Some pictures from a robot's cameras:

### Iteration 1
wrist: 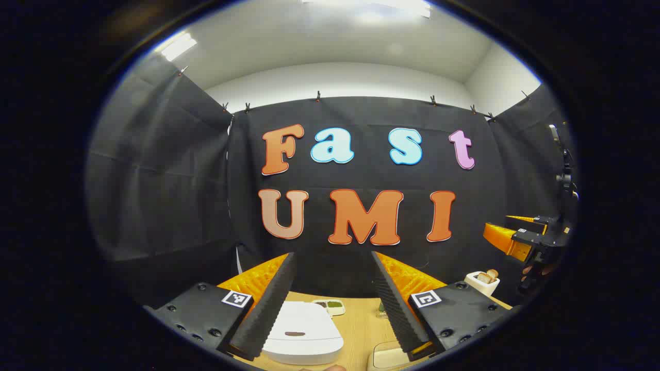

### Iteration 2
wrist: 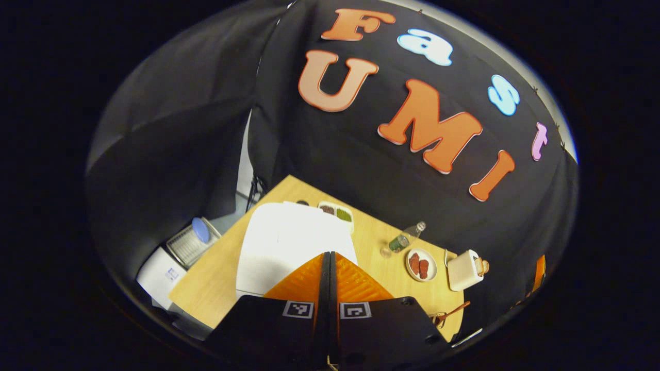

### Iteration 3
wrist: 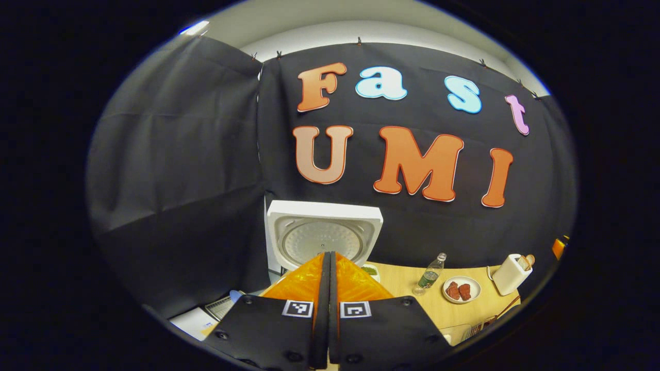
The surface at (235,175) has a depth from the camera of 0.741 meters.
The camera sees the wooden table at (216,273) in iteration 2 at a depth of 0.321 meters.
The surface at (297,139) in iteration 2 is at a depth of 0.781 meters.
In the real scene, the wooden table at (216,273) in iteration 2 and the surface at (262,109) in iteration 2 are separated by 0.878 meters, point to point.
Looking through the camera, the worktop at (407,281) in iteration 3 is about 0.547 meters away.
